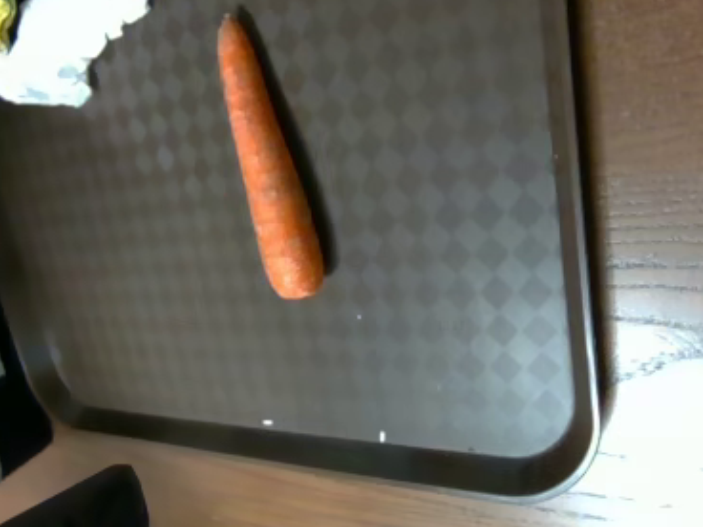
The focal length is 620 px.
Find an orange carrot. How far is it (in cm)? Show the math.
Location: (287, 235)
Edge pixels: (232, 18), (301, 296)
Size in the image = √((301 − 232)² + (296 − 18)²) = 286 px
Physical size ≈ 13.5 cm
Distance = focal length × physical size ÷ size in the image = 620 × 13.5 ÷ 286 = 29.3 cm
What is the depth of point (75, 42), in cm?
32.2
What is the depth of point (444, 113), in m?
0.265
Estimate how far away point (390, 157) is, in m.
0.282
